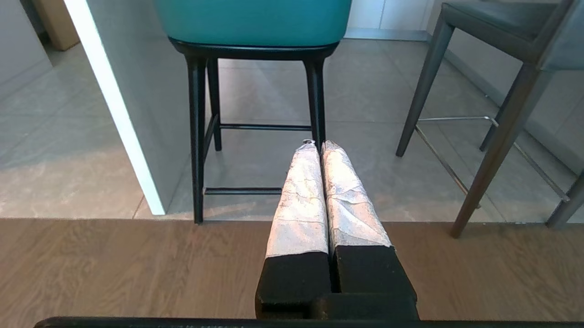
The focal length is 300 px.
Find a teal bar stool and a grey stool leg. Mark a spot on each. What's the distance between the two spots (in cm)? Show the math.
Teal bar stool: pixel (264, 30), depth ≈ 55.3 cm
Grey stool leg: pixel (443, 31), depth ≈ 90.3 cm
Gap across the image ≈ 53.8 cm
Depth gap = 90.3 - 55.3 = 35.0 cm
Straight-line distance = √(gap across the image² + depth gap²) = √(53.8² + 35.0²) = 64.2 cm
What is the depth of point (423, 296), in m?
0.780
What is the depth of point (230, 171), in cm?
112.9
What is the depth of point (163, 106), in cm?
90.2
